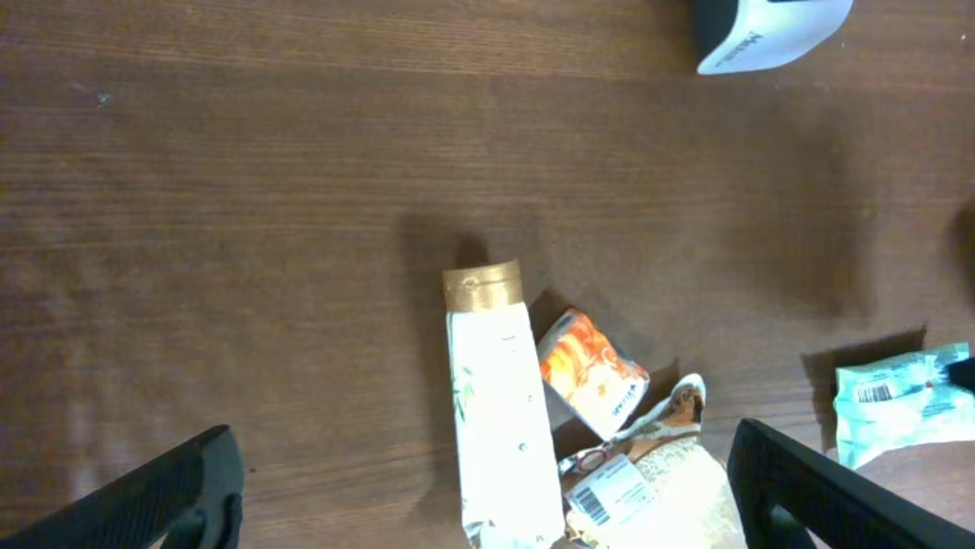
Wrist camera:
**Question:** Scanned at equal distance, which of the small orange packet at <600, 382> or the gold cap at <482, 288> would fill fewer pixels of a time-of-flight sensor's image?
**Answer:** the gold cap

**Question:** Panning which way, right or left, would be a mistake if you want the white scanner at <756, 35> centred in the shot?
**Answer:** left

**Question:** Of the two ends of the x-interval covering the white scanner at <756, 35> and the gold cap at <482, 288>, which, left or right, is set by the gold cap at <482, 288>?
**Answer:** left

**Question:** If you moved each item into the custom-cut foam slot meant for the other, which would drop in easily, the gold cap at <482, 288> or the small orange packet at <600, 382>?
**Answer:** the gold cap

